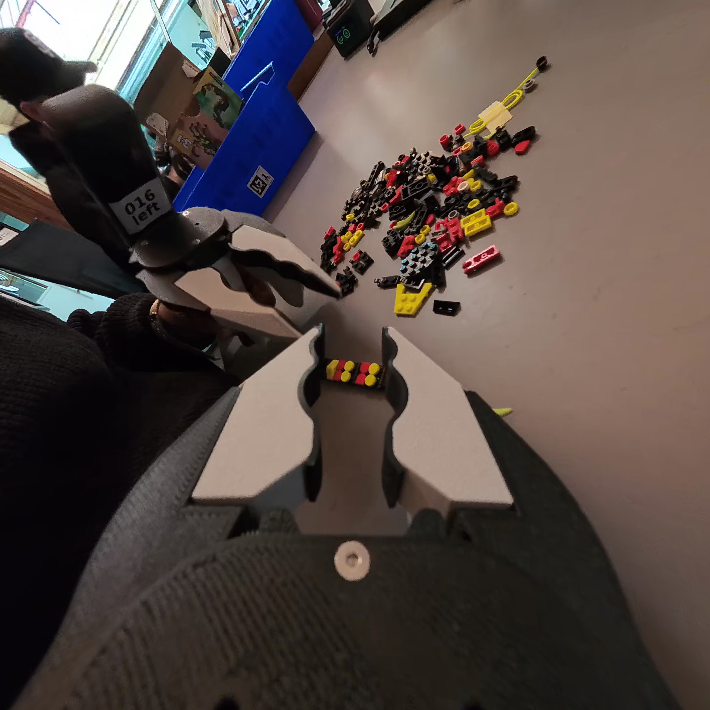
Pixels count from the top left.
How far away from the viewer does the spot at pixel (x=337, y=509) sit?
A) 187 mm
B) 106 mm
A) 187 mm
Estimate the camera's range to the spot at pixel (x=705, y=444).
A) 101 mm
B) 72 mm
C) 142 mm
A) 101 mm
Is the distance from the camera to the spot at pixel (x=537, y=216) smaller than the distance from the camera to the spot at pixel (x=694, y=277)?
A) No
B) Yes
A) No
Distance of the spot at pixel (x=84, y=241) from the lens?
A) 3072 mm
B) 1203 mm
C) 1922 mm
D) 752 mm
B) 1203 mm
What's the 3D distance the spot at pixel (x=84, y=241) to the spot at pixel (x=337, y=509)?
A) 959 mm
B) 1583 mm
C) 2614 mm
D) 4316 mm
B) 1583 mm
